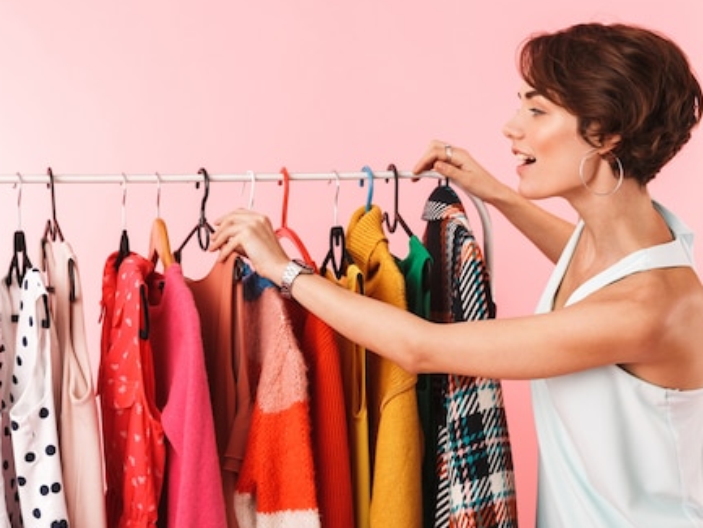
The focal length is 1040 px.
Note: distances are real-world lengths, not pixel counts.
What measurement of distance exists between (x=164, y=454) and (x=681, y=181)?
2188mm

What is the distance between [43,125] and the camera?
3089mm

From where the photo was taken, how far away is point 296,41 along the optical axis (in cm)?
314

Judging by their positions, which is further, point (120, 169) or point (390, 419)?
point (120, 169)

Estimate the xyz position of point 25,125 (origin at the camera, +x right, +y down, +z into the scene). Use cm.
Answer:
(-96, -41, 308)

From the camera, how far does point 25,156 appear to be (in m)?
3.09

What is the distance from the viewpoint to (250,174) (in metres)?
1.88

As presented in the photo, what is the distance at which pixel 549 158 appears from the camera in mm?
1875

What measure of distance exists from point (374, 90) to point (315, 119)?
0.20m

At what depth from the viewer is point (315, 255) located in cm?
317

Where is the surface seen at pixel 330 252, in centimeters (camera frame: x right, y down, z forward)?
(-4, -2, 197)

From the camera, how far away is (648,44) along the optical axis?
5.93ft

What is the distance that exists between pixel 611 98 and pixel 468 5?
4.97 feet

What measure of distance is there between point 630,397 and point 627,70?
0.57 m

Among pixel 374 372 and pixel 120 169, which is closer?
pixel 374 372

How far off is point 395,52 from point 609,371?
162 cm

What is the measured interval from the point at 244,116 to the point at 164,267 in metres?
1.35

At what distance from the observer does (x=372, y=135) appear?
3.18 m

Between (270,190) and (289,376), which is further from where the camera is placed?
(270,190)

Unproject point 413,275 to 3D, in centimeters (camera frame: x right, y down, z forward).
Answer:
(11, 2, 193)

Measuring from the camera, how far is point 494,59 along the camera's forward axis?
3.23m
